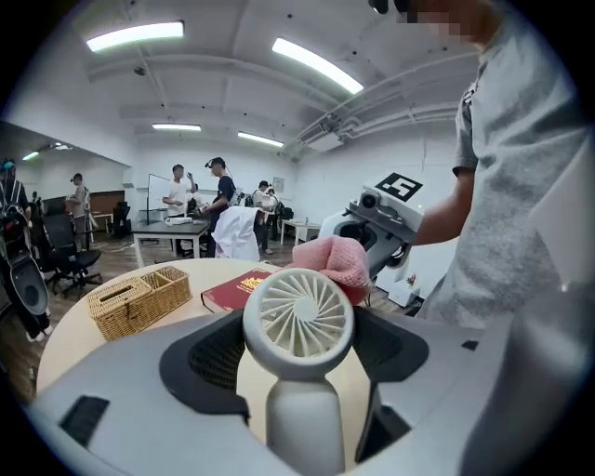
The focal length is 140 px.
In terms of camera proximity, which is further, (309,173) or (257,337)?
(309,173)

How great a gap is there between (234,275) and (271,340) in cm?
65.0

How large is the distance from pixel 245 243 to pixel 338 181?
3.213 m

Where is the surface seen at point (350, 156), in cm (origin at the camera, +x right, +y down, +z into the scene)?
(133.6, -208.7, 303.2)

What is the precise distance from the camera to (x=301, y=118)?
9.628ft

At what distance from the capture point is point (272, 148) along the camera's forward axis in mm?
4341

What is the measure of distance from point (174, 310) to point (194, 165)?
16.267 ft

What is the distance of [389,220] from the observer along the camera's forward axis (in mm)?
157

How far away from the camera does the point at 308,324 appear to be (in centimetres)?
6.9

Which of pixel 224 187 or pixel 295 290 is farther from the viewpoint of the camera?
pixel 224 187

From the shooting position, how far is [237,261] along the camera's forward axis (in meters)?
0.801

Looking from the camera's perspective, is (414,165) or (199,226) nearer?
(199,226)

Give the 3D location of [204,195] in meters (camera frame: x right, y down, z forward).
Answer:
(-2.912, -1.449, 3.894)

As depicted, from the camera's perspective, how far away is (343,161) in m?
3.242

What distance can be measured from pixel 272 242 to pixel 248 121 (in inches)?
141.00

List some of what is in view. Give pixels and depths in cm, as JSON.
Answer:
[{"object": "white handheld fan", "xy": [298, 316], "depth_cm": 7.0}]

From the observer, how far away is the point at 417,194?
14.3 centimetres

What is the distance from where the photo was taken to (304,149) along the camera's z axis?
4.495 metres
